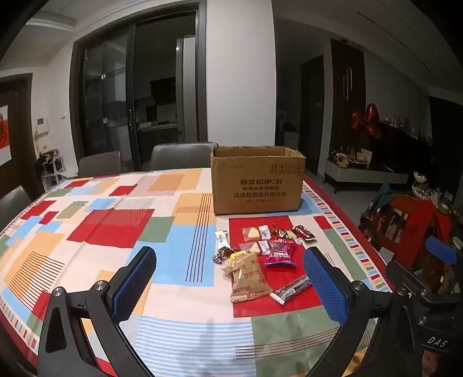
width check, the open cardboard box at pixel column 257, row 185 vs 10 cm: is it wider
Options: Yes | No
Yes
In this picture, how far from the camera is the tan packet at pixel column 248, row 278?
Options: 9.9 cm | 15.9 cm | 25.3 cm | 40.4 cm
25.3 cm
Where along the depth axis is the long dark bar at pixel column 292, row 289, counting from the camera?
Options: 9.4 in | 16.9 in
9.4 in
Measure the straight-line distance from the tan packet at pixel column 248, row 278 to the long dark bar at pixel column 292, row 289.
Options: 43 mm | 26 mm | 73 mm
73 mm
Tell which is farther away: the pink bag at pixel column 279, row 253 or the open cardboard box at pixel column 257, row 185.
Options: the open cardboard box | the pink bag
the open cardboard box
